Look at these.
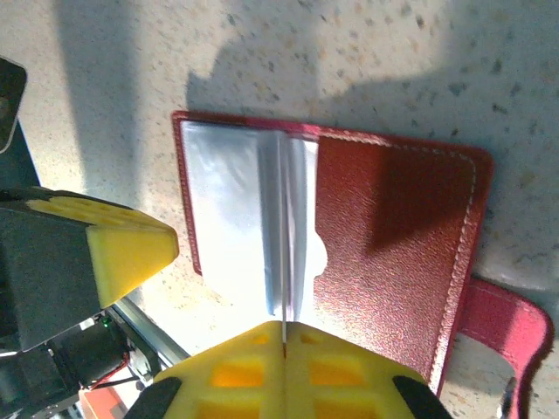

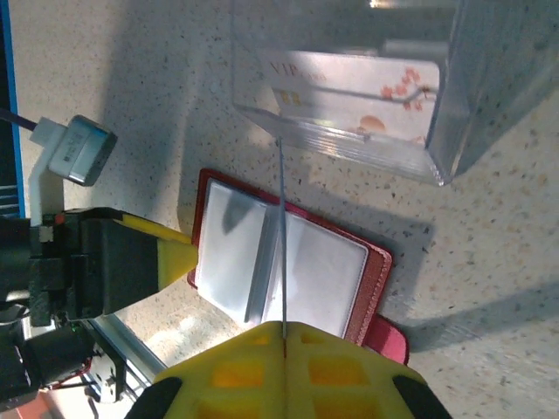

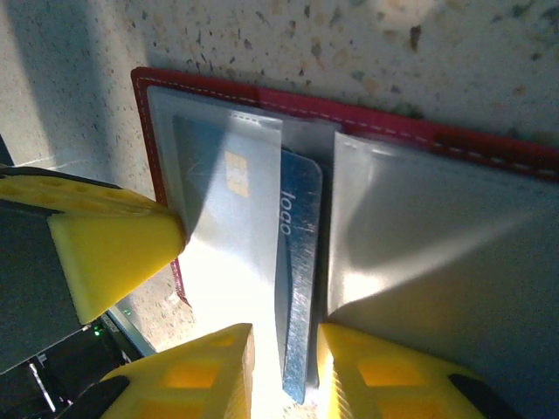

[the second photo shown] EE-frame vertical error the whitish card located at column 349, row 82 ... up: 58 mm
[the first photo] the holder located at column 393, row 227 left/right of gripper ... right
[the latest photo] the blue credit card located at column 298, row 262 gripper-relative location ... right: 3 mm / up: 22 mm / forward: 4 mm
